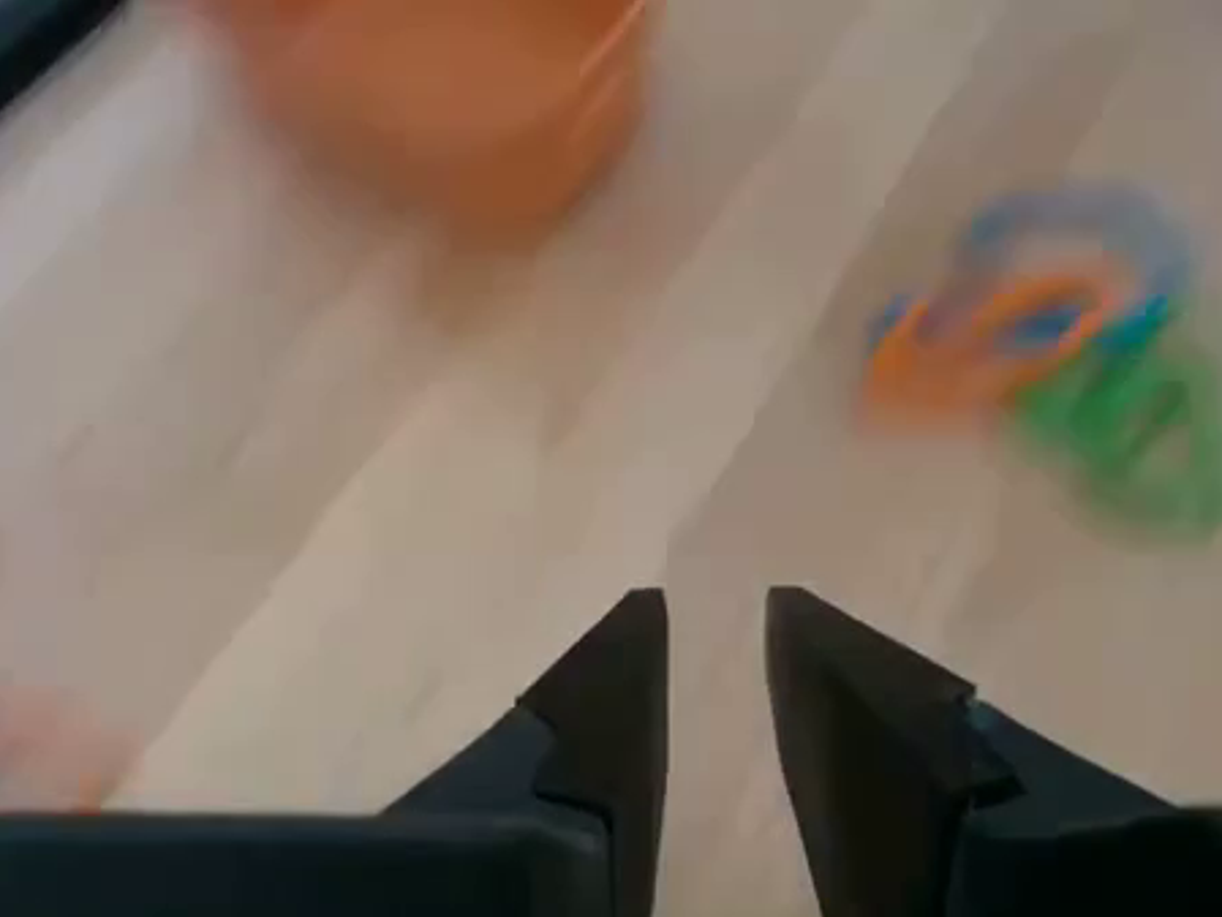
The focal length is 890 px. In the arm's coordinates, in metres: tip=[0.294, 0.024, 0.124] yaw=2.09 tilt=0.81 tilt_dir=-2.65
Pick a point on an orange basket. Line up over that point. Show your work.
Orange basket: pixel (455, 88)
Where the gripper would land: (657, 791)
Gap right in the image ≈ -0.071 m
Gap up in the image ≈ 0.243 m
Image right, in the arm's axes = (cos(yaw), sin(yaw)) = (cos(2.09), sin(2.09)) = (-0.496, 0.868)
Image up, in the arm's axes = (-sin(yaw), cos(yaw)) = (-0.868, -0.496)
Move = gap right · image right + gap up · image up = -0.071 · (-0.496, 0.868) + 0.243 · (-0.868, -0.496) = (-0.176, -0.182) m
Goal = tip + move = (0.294, 0.024) + (-0.176, -0.182) = (0.118, -0.158) m
Distance to move = √((-0.176)² + (-0.182)²) = 0.253 m
Lined up to begin with (within 0.02 m)? 0.253 ≥ 0.02, so no
